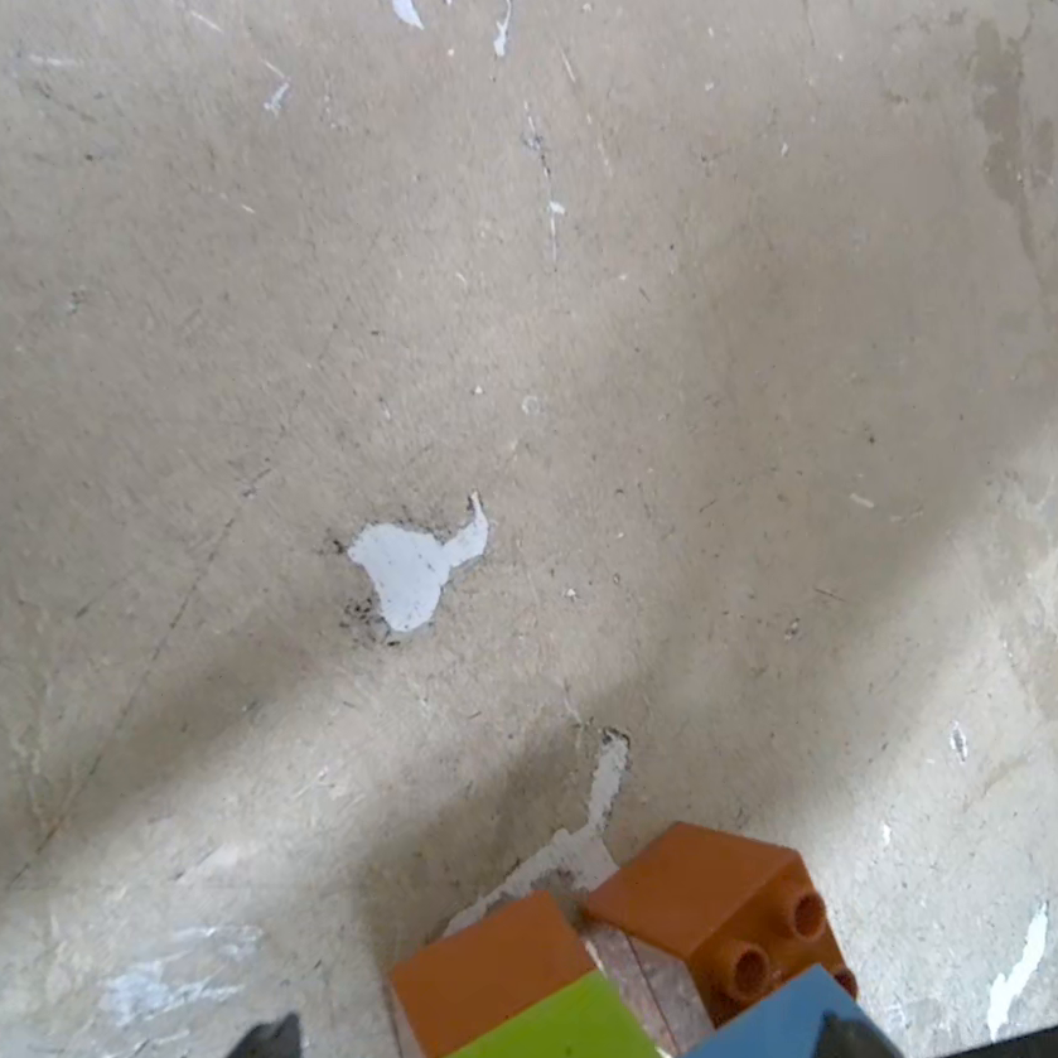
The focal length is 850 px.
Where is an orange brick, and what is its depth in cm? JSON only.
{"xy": [516, 957], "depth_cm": 15.0}
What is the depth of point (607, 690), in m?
0.190
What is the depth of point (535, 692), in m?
0.181
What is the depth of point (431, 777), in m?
0.168
